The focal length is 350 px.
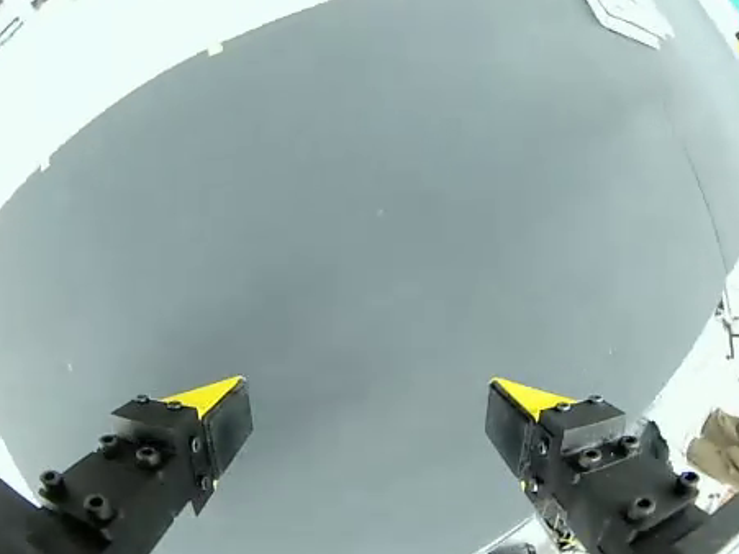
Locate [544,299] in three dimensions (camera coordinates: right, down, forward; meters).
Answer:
(0.186, 0.025, 0.336)

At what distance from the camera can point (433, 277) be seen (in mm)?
325

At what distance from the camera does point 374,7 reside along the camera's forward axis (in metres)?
0.343

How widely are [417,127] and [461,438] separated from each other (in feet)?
1.059

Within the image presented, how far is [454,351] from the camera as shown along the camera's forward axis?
0.322 metres

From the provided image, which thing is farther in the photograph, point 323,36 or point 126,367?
point 323,36

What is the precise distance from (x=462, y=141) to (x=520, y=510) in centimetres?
43.0

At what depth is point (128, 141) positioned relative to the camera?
30.3 cm

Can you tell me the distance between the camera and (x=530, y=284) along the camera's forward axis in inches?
13.18

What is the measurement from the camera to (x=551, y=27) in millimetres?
372

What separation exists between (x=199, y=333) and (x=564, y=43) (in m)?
0.613

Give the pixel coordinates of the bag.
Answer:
[625, 7]

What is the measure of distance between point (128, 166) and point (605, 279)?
0.564 meters

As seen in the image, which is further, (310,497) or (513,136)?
(513,136)

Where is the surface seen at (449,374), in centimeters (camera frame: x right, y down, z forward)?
(7.7, 9.4, 32.0)

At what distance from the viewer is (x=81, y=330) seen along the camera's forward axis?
28.3cm

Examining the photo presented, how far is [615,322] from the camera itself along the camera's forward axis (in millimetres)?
344
